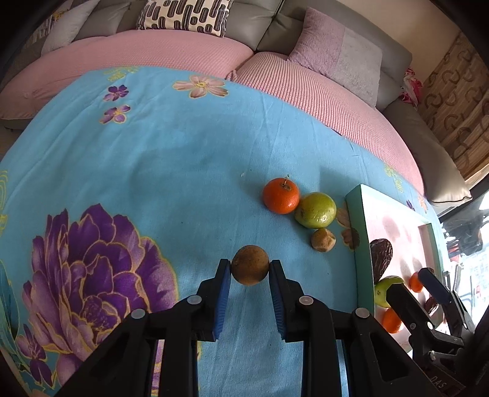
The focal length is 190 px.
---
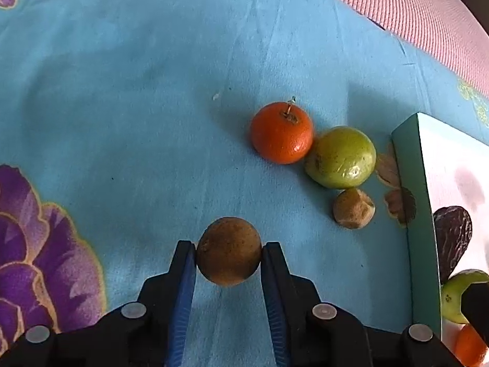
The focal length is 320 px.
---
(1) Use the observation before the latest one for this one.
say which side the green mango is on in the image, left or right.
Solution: right
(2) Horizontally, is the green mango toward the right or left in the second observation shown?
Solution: right
